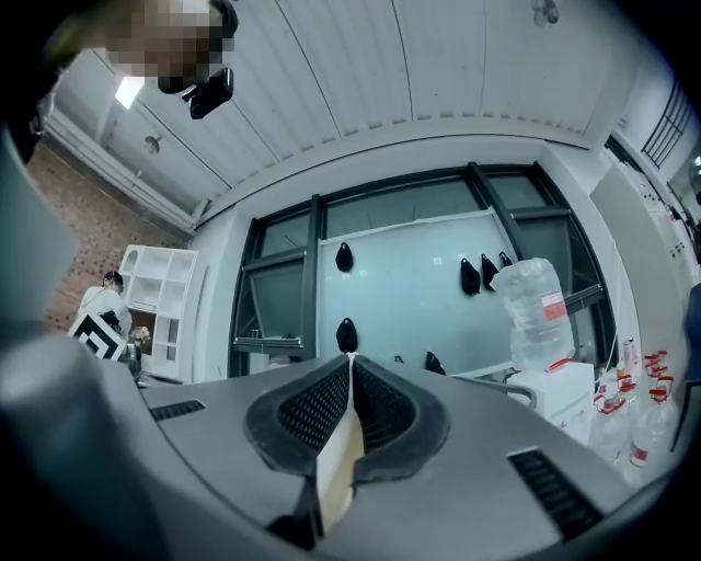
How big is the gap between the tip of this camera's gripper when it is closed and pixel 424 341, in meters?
1.105

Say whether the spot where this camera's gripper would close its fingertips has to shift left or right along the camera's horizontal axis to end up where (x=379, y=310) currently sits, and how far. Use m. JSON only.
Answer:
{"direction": "right", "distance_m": 0.212}

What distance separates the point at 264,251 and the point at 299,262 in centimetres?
74.7

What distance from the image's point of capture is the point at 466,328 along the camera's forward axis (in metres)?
0.952

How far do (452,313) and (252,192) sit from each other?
2286 mm

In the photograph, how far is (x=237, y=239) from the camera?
167.7cm

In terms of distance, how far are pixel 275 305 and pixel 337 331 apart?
0.818 meters

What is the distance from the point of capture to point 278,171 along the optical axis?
5.119ft

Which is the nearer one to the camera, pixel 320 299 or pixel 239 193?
pixel 320 299

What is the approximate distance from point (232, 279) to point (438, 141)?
2.433m

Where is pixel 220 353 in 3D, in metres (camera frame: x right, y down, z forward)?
(-1.221, 0.757, 1.238)

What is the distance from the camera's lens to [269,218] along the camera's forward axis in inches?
76.82

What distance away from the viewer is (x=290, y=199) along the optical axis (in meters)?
1.757

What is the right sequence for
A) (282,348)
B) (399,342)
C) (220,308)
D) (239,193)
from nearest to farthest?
(399,342) < (282,348) < (220,308) < (239,193)

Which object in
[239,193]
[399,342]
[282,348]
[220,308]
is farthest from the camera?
[239,193]

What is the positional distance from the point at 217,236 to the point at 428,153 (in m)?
2.453

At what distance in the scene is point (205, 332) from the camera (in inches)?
46.09

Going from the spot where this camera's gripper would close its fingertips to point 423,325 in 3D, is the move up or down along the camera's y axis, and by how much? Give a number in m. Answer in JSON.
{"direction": "down", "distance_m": 0.307}

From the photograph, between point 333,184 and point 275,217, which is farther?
point 275,217

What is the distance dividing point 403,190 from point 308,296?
1.404m

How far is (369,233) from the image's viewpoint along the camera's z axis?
1.429 meters

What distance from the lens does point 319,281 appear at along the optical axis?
1395 mm

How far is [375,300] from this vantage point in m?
1.210

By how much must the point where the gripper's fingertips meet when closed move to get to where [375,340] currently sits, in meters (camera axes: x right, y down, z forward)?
(0.175, 0.419, 1.004)

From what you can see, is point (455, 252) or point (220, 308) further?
point (220, 308)

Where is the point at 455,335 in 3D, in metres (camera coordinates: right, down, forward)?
(0.687, 0.417, 0.959)

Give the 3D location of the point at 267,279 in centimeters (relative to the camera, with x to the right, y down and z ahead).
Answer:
(-89.4, 7.8, 167.9)
